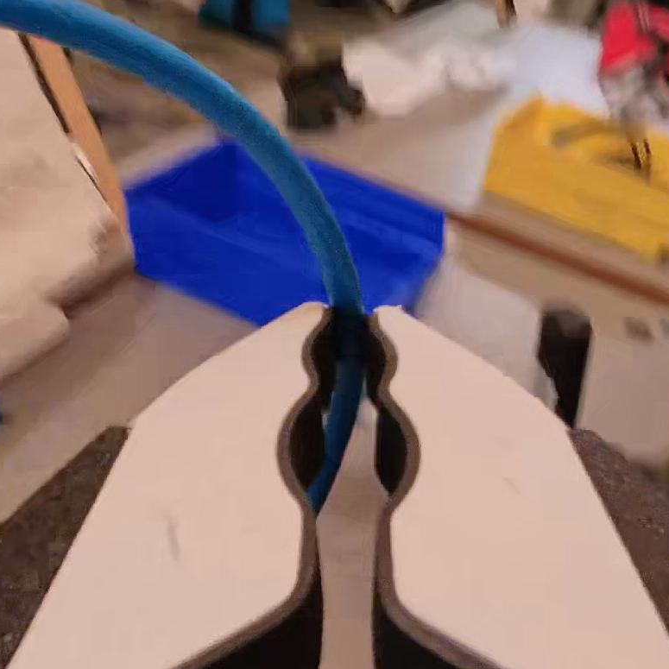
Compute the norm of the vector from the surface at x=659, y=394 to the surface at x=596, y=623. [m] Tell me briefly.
Measured point to point, the surface at x=659, y=394 and the surface at x=596, y=623 are 0.754 m apart.
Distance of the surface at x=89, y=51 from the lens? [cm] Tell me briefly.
The estimated depth of the surface at x=89, y=51 from the camera is 9.7 cm.
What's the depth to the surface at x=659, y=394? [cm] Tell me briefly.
Measured from the camera, the surface at x=659, y=394 is 74.4 cm away.
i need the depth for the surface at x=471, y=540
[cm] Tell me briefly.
The camera is separated from the surface at x=471, y=540 by 7.6 cm.
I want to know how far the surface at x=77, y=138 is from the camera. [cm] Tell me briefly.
In this image, the depth of the surface at x=77, y=138 is roughly 61.9 cm.
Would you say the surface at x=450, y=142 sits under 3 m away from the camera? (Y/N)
Y
